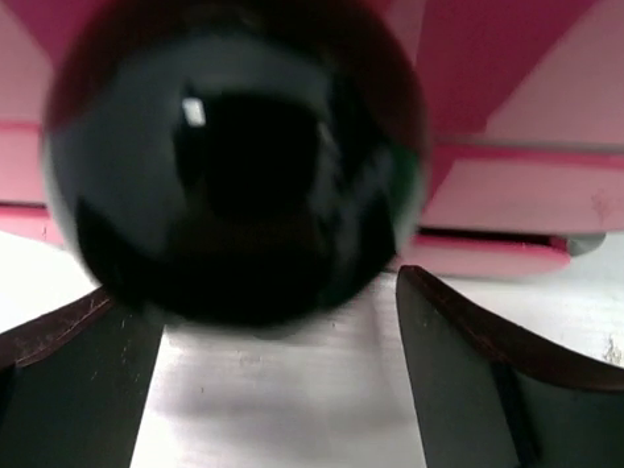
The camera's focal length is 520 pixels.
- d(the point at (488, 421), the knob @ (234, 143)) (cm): 6
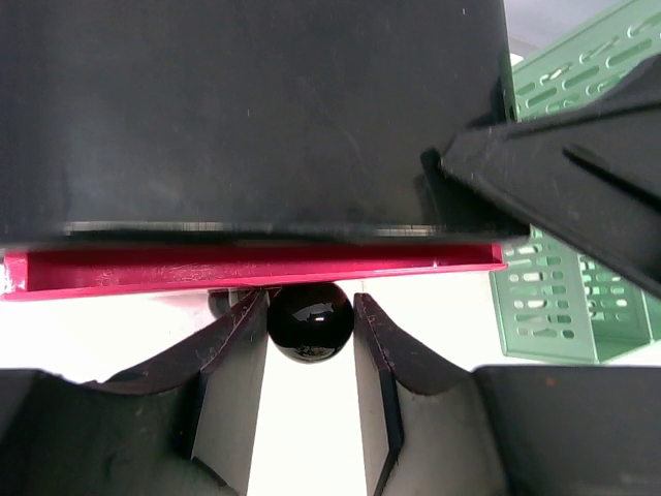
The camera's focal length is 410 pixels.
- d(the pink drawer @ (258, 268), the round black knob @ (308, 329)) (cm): 3
